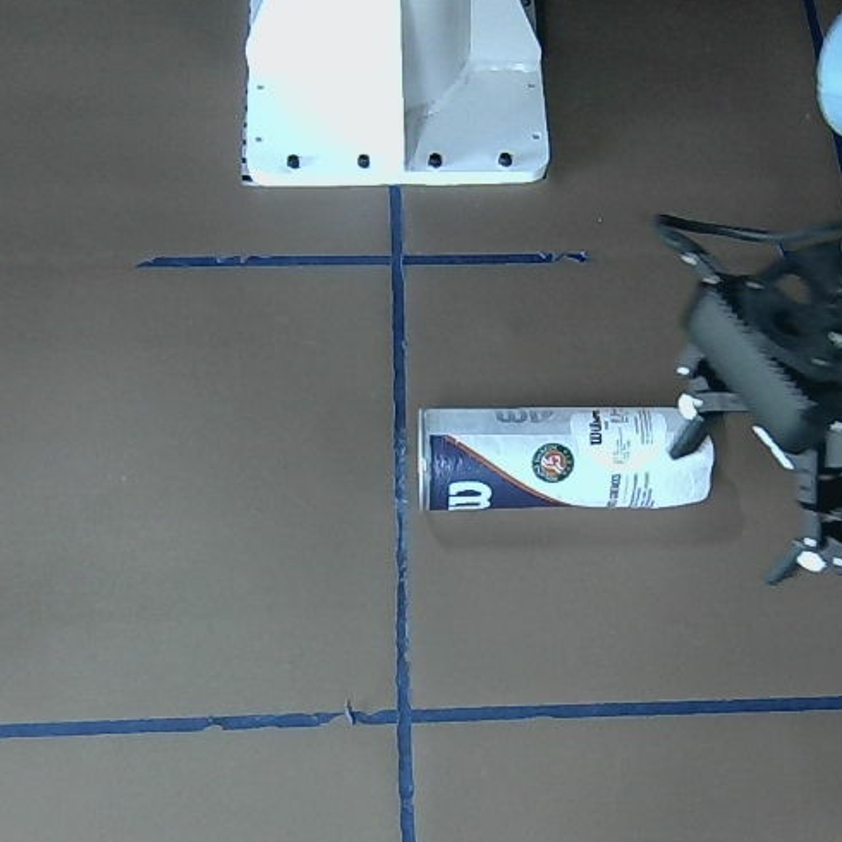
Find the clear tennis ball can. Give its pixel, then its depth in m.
(469, 459), 0.843 m
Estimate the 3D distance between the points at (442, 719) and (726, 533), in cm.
26.3
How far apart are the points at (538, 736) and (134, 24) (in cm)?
75.7
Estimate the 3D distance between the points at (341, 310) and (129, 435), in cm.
19.9
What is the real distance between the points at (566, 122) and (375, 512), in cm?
42.2
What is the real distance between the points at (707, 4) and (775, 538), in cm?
56.3
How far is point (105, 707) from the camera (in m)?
0.826
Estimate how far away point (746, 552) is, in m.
0.901
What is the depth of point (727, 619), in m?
0.879
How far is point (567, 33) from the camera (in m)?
1.107
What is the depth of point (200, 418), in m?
0.923
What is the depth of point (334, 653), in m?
0.850
